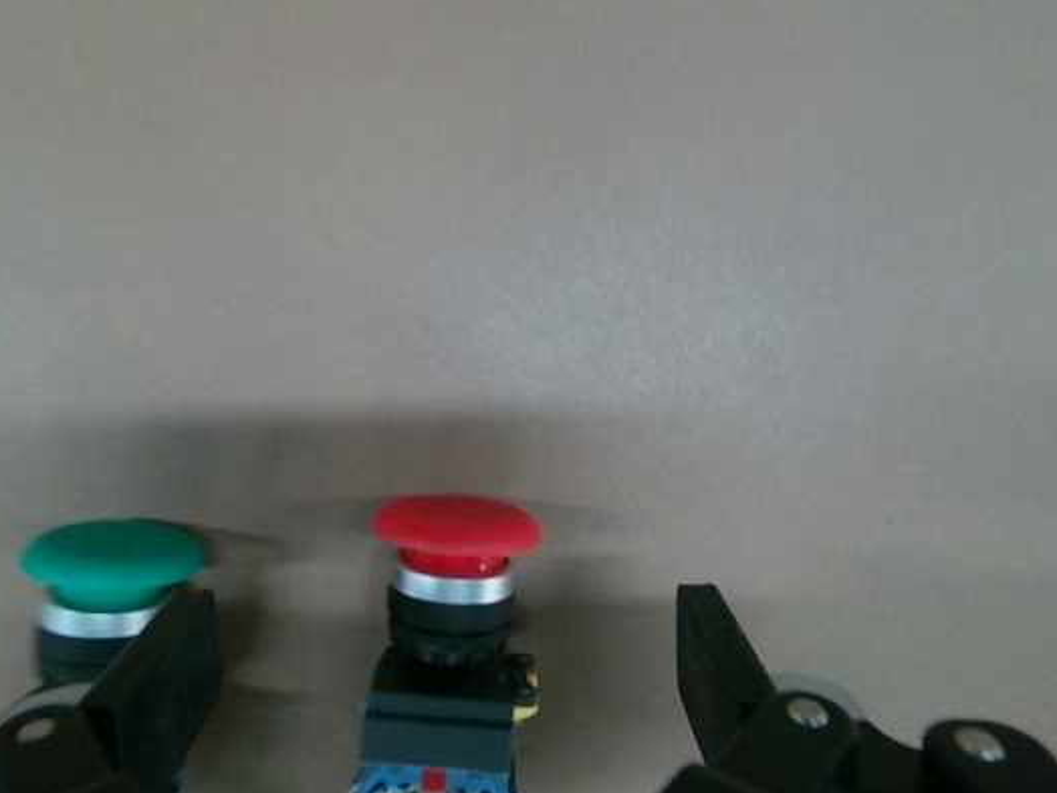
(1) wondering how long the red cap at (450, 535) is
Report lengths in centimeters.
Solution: Probably 3.7cm.
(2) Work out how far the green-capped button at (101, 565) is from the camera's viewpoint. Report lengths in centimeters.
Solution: Roughly 17.5cm from the viewpoint.
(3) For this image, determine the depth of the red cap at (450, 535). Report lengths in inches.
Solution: About 6.9in from the camera.
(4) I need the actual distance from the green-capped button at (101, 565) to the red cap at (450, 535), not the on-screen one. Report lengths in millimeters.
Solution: Straight line: 79mm.
